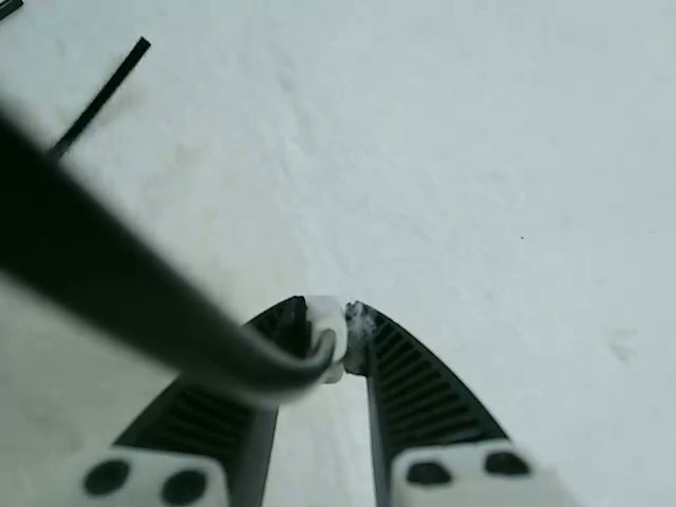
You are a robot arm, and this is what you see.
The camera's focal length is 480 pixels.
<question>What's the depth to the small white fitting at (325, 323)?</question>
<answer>125 millimeters</answer>
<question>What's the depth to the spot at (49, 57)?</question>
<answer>196 millimeters</answer>
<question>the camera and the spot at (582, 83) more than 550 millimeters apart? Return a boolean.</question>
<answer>false</answer>
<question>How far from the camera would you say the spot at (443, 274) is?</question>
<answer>204 millimeters</answer>
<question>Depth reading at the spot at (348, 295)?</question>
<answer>197 millimeters</answer>
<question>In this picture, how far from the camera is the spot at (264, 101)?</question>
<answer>206 millimeters</answer>
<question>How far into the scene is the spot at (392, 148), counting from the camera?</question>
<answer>211 millimeters</answer>
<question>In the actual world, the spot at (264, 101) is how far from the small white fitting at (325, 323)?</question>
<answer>119 millimeters</answer>
